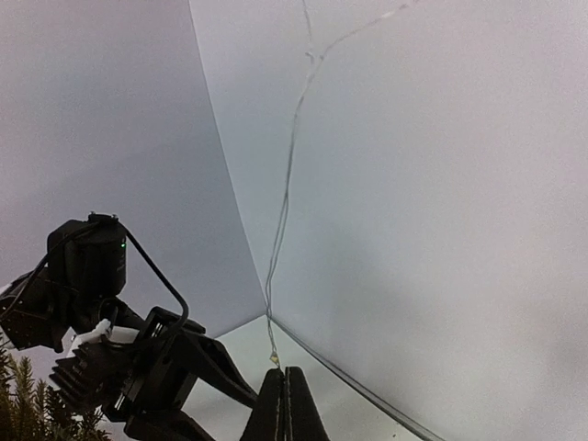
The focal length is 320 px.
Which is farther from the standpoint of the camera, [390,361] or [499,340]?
[390,361]

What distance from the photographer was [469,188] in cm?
24.4

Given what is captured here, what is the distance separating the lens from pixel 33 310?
212mm

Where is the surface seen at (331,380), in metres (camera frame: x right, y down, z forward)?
(0.082, 0.303, 0.544)

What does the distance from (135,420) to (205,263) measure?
0.555 m

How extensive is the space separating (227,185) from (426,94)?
0.542m

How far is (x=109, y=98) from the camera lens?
547 mm

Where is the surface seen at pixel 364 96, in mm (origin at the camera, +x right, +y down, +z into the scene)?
(81, -132, 310)

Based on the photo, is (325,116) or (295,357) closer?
(325,116)

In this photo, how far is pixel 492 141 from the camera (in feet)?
0.688

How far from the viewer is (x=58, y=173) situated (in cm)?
51.8

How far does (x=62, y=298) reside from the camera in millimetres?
230

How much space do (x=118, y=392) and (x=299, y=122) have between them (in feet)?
1.264

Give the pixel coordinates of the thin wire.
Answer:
(287, 184)

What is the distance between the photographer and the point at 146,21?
1.794 feet

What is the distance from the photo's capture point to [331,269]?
1.610 ft

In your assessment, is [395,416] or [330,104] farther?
[395,416]

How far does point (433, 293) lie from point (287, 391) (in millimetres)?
295
